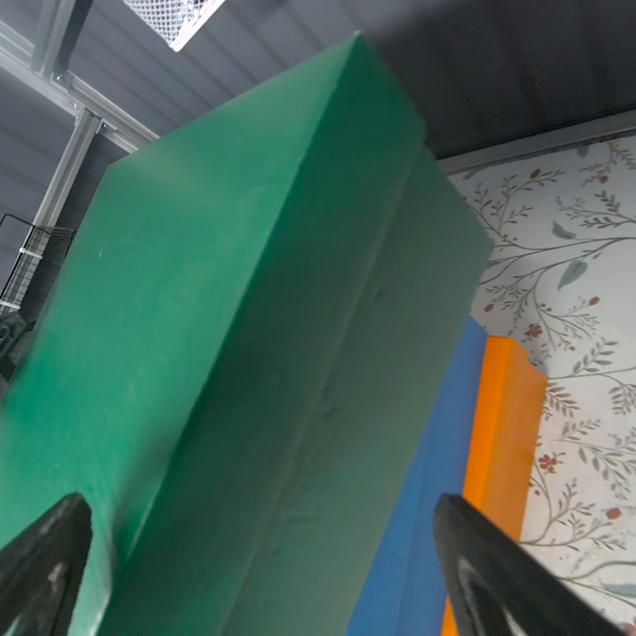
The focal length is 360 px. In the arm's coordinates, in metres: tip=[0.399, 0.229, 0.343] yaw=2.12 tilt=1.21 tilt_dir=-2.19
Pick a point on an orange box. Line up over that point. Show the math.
Orange box: at (513, 385)
Where the gripper would land: (562, 550)
Offset right in the image ≈ 0.025 m (measured in the arm's xy plane; from this camera angle, the point appears left of the landing spot)
Offset up in the image ≈ 0.095 m
Image right, in the arm's axes = (cos(yaw), sin(yaw)) = (cos(2.12), sin(2.12)) = (-0.522, 0.853)
Image up, in the arm's axes = (-sin(yaw), cos(yaw)) = (-0.853, -0.522)
Move = offset right × image right + offset up × image up = 0.025 × (-0.522, 0.853) + 0.095 × (-0.853, -0.522) = (-0.094, -0.028) m
New position = tip + move = (0.399, 0.229) + (-0.094, -0.028) = (0.305, 0.201) m
Length of the move = √((-0.094)² + (-0.028)²) = 0.098 m
Lined up already (within 0.02 m)? 0.098 ≥ 0.02, so no
